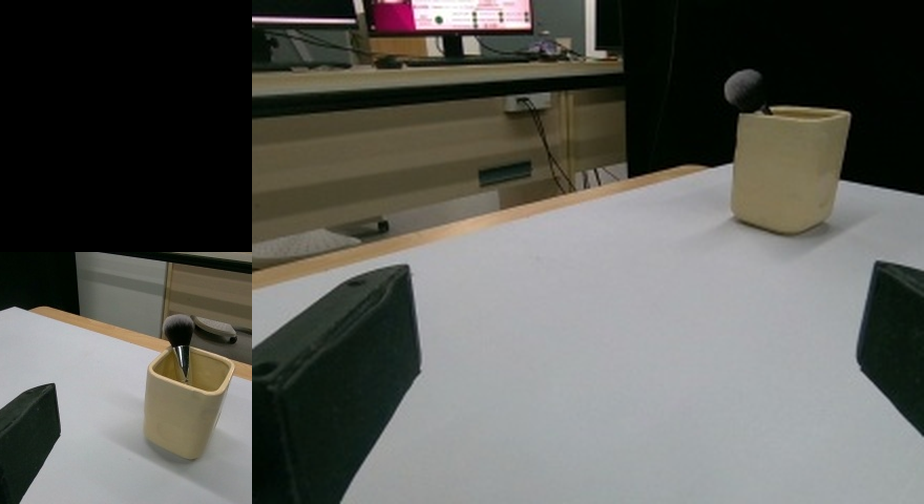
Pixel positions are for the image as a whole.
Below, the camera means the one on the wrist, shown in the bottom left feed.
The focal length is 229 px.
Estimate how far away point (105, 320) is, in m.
1.844
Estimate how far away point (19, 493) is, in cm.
6.4
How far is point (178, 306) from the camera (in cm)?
150.4
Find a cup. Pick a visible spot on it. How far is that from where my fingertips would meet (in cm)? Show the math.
Where the fingertips would meet: pixel (160, 391), depth: about 11.2 cm
Cup: pixel (188, 404), depth: about 22.0 cm
Forward = object depth - fingertip depth = 22.0 - 11.2 = 10.8 cm
Right of the fingertips: about 3.6 cm
Down from the fingertips: about 1.9 cm
Total distance = sqrt(forward^2 + right^2 + down^2) = sqrt(10.8^2 + 3.6^2 + 1.9^2) = 11.5 cm
